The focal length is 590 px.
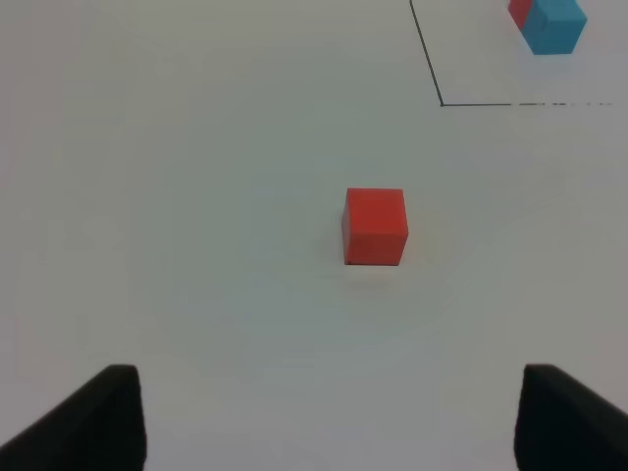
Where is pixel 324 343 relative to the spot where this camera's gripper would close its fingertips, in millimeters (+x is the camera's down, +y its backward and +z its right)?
(34, -241, 0)

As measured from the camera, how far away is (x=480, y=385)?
0.35m

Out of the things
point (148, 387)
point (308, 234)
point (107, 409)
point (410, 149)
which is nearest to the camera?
point (107, 409)

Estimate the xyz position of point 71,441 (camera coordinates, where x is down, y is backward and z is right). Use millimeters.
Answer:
(32, -96, -40)

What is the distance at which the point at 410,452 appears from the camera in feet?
1.07

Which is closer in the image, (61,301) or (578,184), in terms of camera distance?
(61,301)

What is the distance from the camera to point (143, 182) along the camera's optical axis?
0.44 metres

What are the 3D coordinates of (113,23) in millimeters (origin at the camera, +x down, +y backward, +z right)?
(-204, -568, -195)

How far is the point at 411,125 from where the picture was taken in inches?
19.81

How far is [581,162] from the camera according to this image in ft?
1.59

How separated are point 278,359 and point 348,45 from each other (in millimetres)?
340

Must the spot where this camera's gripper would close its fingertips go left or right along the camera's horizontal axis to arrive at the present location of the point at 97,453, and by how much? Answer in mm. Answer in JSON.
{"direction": "left", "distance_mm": 42}

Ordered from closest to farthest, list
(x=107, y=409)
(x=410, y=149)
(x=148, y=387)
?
(x=107, y=409) < (x=148, y=387) < (x=410, y=149)

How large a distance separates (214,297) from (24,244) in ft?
0.43

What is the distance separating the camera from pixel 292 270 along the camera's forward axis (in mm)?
398

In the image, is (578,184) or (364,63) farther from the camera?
(364,63)

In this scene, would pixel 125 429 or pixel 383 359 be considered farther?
pixel 383 359

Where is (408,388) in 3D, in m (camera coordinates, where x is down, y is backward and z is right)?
(0.087, -0.350, 0.052)

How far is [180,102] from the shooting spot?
0.50 m

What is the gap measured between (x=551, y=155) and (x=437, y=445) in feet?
0.89

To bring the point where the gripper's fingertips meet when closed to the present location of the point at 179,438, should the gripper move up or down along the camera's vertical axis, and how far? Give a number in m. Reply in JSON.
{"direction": "down", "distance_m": 0.076}

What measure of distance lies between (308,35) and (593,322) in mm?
366

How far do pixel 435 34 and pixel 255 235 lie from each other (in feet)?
1.02

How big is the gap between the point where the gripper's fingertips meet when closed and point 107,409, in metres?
0.04

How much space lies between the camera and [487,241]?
1.399 ft

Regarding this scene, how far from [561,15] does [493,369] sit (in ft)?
1.17

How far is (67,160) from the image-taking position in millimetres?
448
